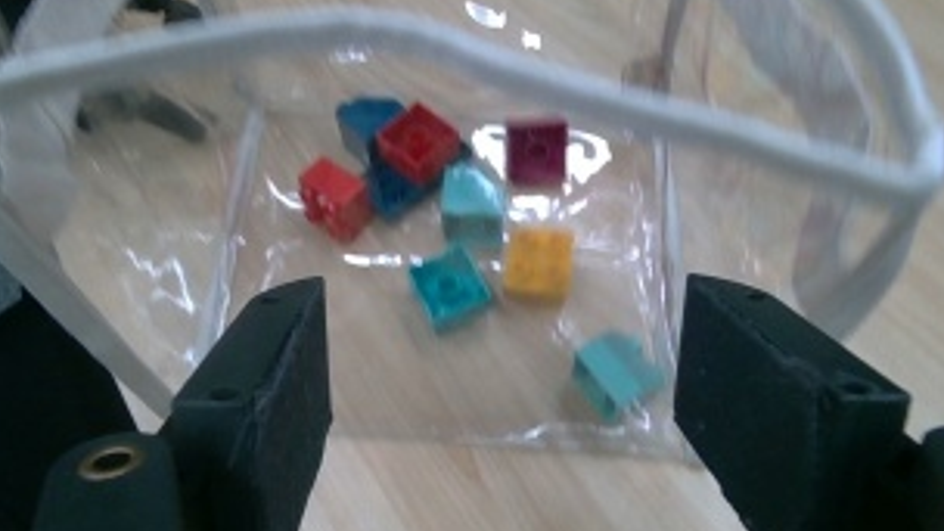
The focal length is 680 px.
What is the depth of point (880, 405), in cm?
7.0
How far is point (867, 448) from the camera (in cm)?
7.2
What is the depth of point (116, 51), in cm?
14.9
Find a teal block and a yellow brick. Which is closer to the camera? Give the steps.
Teal block: pixel (619, 377), depth ≈ 29.2 cm
Yellow brick: pixel (541, 249), depth ≈ 33.4 cm
Comparison: 29.2 < 33.4
Closer to the camera: teal block
